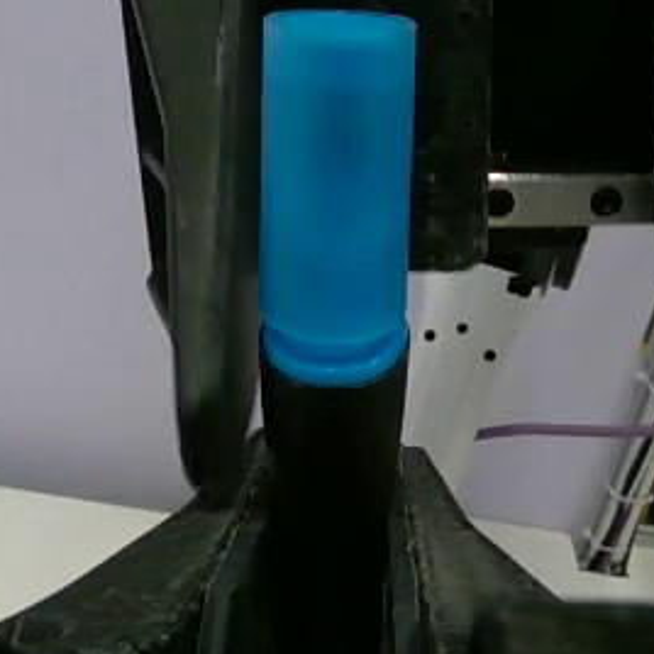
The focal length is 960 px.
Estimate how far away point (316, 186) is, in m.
0.094
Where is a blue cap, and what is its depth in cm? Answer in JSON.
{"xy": [335, 67], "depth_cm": 8.9}
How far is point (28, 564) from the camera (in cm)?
72.7
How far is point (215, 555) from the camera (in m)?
0.097
